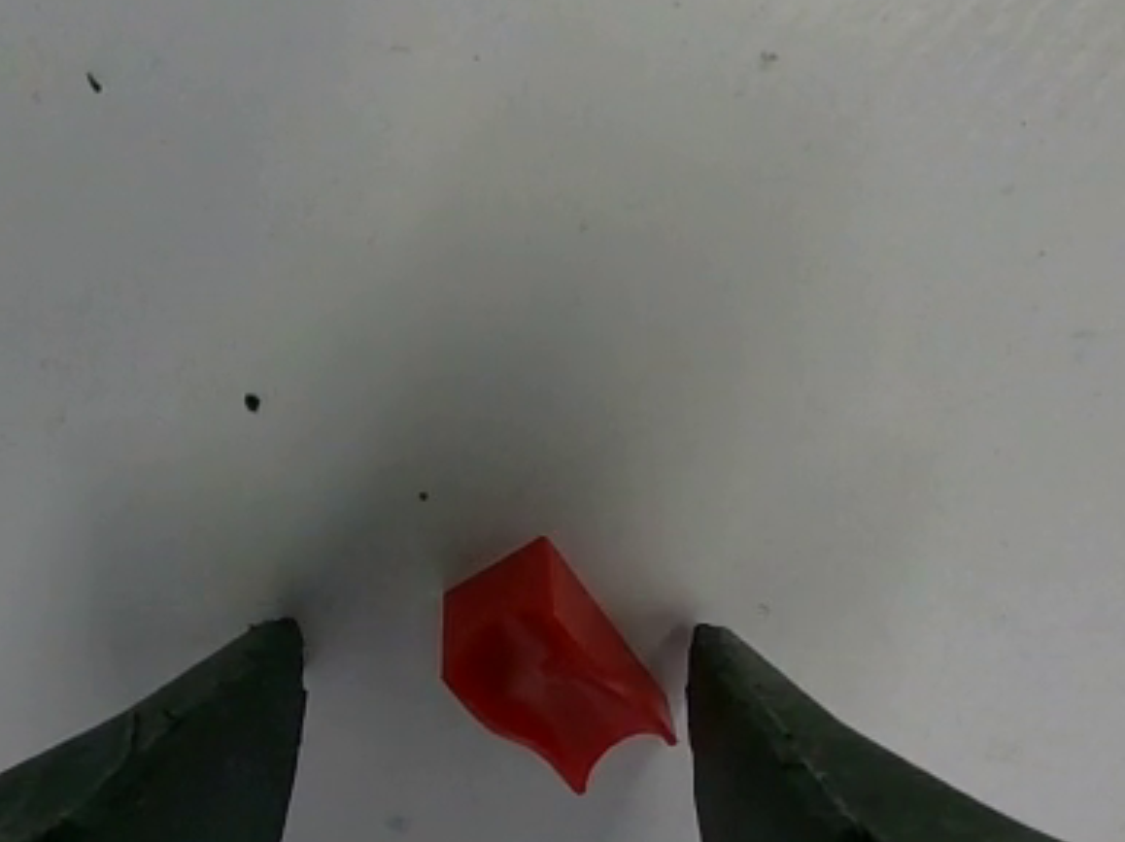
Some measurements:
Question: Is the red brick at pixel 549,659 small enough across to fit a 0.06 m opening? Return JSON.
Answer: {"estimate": true}

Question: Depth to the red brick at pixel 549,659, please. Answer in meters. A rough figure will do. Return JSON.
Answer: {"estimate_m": 0.14}

